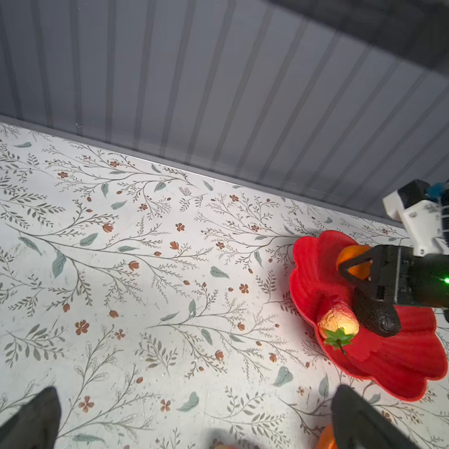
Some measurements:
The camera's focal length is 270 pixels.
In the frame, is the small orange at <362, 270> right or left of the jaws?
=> right
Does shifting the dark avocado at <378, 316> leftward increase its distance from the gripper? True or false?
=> false
